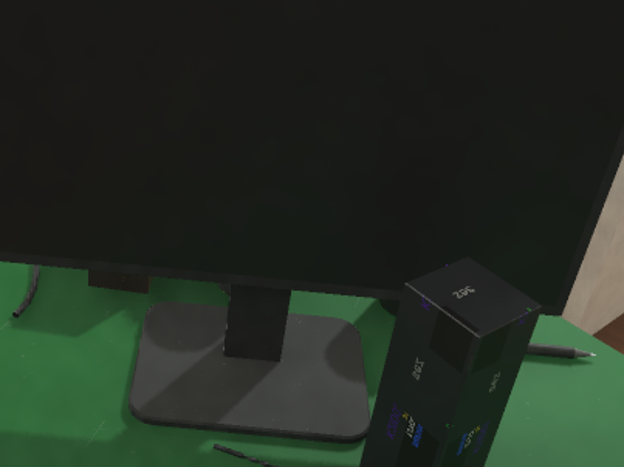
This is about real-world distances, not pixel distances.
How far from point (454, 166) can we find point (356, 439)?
25.6cm

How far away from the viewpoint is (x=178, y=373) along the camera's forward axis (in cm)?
80.6

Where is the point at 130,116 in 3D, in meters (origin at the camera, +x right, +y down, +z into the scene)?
(-0.144, -0.093, 0.681)

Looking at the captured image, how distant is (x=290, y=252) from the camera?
0.758 metres

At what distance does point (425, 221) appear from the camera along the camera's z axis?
74.6 centimetres

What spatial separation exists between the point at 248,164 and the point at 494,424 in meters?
0.286

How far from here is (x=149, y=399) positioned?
77.2cm

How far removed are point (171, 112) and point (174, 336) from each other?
0.855 ft

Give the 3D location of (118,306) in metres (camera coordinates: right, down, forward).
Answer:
(-0.201, 0.076, 0.889)

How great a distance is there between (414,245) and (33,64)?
34.8cm

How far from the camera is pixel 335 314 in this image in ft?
3.056

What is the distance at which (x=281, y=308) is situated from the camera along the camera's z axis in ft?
2.640

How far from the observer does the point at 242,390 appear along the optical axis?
31.50 inches

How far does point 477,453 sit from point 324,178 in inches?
10.02

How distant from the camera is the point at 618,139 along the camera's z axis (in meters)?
0.710

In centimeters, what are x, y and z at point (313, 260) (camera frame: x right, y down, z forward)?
(0.1, 2.4, 76.4)

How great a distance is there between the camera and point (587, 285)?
220.3 cm
